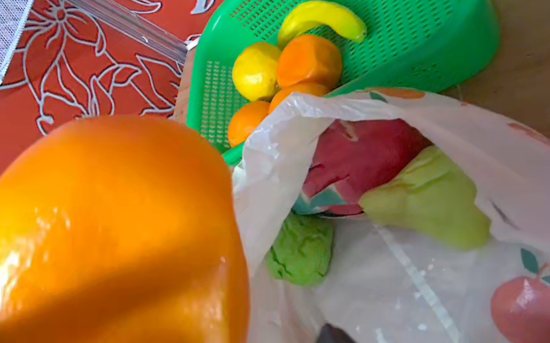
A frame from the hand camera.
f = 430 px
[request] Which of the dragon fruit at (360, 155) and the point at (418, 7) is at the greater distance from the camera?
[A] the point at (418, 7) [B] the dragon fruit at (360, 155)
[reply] A
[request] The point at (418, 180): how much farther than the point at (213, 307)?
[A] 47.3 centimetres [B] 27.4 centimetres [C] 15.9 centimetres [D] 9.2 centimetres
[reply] B
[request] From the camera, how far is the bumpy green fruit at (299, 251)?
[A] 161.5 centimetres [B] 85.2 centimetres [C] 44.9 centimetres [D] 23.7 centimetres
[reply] C
